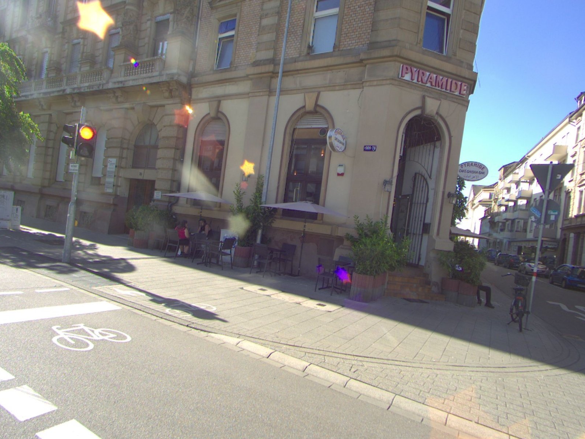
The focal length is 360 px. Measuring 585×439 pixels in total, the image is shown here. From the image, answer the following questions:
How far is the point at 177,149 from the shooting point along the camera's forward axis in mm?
14189

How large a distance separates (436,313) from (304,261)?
4072 millimetres

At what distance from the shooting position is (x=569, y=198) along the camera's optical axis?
35.7 metres

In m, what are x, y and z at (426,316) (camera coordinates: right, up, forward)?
(2.87, -2.01, 7.78)

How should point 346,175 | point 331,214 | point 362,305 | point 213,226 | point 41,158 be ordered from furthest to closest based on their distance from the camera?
point 41,158, point 213,226, point 346,175, point 331,214, point 362,305

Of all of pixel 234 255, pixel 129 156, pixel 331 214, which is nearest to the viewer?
pixel 331 214

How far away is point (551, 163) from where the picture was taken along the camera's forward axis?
8.34 metres

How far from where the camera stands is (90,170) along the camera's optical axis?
17562mm

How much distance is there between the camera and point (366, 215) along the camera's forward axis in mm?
10080

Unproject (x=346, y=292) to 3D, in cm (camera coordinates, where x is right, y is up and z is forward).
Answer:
(137, -180, 919)

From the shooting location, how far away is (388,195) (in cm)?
1009

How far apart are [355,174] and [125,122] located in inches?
439

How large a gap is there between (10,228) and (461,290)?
15975mm

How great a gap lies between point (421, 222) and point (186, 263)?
7.20 m

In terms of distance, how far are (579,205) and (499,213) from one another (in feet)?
120

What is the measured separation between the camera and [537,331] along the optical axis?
8405 mm

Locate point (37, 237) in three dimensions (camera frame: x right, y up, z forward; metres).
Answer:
(-8.75, -0.61, 12.07)

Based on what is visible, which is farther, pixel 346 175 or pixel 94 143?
pixel 346 175

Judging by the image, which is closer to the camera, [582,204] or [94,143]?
[94,143]

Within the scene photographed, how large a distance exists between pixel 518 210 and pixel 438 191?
179 feet

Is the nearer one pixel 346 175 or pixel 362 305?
pixel 362 305

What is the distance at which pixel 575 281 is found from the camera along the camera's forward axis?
21.8m

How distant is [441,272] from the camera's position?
10565 millimetres
